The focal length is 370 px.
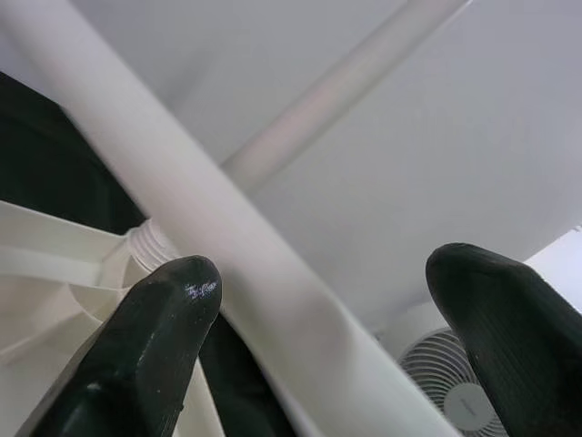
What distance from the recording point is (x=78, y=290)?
0.789 ft

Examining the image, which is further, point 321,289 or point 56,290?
point 56,290

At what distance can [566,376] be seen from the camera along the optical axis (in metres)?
0.061

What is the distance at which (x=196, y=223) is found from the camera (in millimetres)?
115

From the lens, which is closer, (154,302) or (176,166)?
(154,302)

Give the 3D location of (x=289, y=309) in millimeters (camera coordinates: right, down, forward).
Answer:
(-1, 24, 100)

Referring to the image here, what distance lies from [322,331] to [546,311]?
5.1cm

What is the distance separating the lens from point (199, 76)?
1.477 ft

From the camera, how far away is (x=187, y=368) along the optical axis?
81mm

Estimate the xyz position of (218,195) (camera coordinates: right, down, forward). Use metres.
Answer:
(-0.024, -0.008, 0.118)

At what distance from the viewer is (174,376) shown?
72mm

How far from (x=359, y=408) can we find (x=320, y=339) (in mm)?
19

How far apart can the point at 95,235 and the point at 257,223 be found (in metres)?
0.201

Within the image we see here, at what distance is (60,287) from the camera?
22.9 cm

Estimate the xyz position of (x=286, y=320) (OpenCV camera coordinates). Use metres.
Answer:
(-0.002, 0.027, 0.099)

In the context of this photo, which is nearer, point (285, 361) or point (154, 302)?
point (154, 302)

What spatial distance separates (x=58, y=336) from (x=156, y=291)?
19.3cm

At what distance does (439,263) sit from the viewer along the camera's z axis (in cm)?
9.5

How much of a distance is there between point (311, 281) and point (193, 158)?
0.058 meters

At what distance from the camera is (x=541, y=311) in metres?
0.064

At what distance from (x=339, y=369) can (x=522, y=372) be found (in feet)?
0.138

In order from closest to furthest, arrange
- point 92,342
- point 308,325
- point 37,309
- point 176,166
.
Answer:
point 92,342
point 308,325
point 176,166
point 37,309

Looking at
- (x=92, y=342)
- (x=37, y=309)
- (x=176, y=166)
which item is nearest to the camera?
(x=92, y=342)
